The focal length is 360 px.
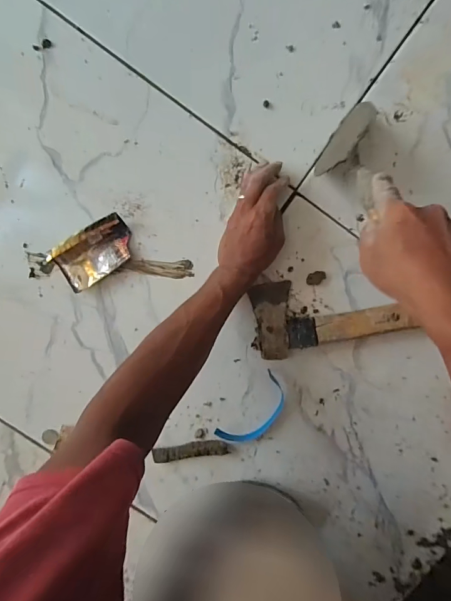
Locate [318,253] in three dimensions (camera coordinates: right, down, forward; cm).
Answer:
(12.3, -6.3, 49.5)

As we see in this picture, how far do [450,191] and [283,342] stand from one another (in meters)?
0.29

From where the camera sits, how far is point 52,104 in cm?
44.7

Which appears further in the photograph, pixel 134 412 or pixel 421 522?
pixel 421 522

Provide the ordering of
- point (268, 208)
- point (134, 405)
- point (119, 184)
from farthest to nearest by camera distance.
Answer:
1. point (119, 184)
2. point (268, 208)
3. point (134, 405)

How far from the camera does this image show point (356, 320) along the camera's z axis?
486 mm

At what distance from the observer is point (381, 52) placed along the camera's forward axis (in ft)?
1.52

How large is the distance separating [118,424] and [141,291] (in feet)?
0.74

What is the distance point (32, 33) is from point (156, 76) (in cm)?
16.2

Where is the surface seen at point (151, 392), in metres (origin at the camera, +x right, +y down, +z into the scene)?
(-0.069, 0.084, 0.325)

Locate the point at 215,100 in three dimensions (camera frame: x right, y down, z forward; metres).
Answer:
(-0.015, -0.256, 0.460)

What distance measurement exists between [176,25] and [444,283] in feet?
1.44

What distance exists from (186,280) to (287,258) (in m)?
0.14

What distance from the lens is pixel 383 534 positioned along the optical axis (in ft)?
1.82

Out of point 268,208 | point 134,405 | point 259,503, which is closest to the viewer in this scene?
point 134,405

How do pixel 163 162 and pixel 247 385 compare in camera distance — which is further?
pixel 247 385

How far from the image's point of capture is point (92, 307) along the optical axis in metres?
0.49

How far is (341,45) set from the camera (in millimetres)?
459

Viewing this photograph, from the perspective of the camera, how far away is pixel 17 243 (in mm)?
463

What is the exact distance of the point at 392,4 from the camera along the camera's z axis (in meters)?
0.46

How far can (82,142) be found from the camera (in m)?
0.45

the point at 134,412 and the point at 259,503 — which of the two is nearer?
the point at 134,412

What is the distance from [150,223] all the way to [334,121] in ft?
0.89
